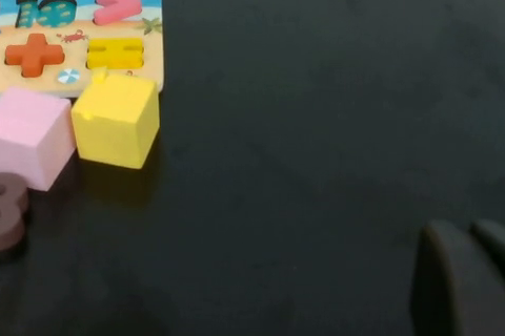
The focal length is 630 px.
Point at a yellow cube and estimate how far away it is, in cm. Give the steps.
Pixel: (117, 110)
Edges: (104, 161), (125, 76)
Apparent size = sqrt((125 - 104)^2 + (161 - 76)^2) = 88 px
True size: about 4.9 cm
Depth = focal length * true size / apparent size = 630 * 4.9 / 88 = 35.1 cm
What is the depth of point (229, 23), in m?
0.457
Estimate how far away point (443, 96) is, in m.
0.409
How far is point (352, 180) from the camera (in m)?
0.352
